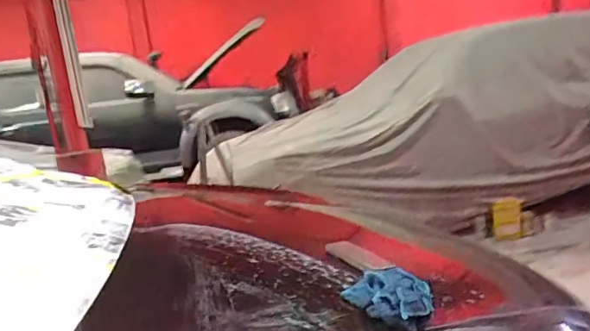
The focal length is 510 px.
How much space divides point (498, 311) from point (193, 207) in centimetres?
107.5

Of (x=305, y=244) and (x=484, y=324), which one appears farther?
(x=305, y=244)

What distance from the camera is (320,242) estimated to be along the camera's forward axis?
1718 millimetres

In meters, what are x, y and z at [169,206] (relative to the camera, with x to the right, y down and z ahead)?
(-0.398, 0.131, 1.600)

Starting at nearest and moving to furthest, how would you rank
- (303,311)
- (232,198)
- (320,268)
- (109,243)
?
(303,311)
(320,268)
(109,243)
(232,198)

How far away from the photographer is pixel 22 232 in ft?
2.74

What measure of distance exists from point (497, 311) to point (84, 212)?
782 millimetres

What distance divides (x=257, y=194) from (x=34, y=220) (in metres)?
0.79

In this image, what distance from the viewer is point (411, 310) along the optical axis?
59.3 cm

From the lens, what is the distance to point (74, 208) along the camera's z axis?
1027mm

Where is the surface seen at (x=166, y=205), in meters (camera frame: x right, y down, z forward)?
(-0.403, 0.126, 1.574)

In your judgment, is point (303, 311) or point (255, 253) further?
point (255, 253)

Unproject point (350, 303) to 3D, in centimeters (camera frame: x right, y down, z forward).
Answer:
(7.1, 18.0, 65.6)

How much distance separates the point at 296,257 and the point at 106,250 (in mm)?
314

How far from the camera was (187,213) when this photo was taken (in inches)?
62.56

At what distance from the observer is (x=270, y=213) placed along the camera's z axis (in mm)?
1650

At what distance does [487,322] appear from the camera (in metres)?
0.66

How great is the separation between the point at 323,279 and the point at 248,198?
0.91 metres

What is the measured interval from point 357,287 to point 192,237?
0.36 m

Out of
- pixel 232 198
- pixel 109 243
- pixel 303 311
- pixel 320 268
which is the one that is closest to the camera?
pixel 303 311

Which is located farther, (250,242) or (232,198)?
(232,198)

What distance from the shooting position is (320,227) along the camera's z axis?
5.533 ft

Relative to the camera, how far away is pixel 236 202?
1575mm
